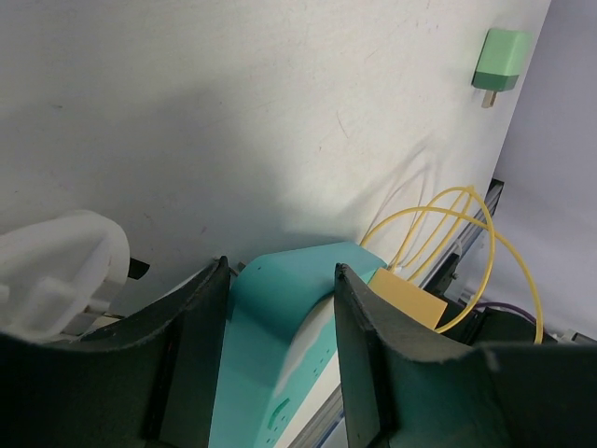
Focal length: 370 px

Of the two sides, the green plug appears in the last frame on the right.
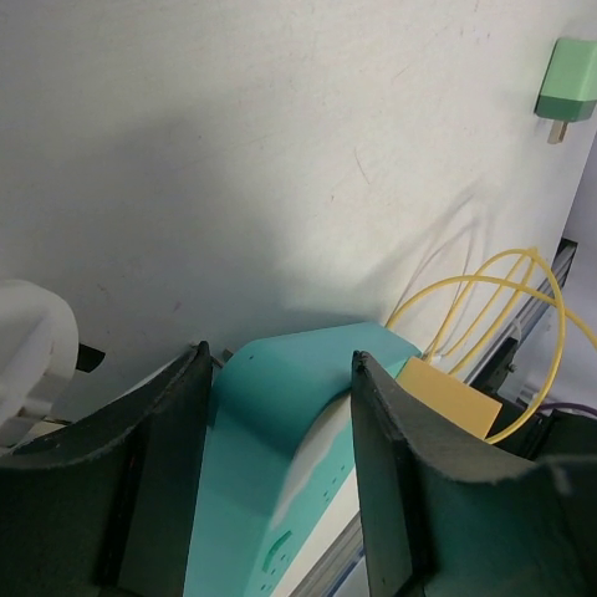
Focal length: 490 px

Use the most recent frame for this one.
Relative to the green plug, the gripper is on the left.
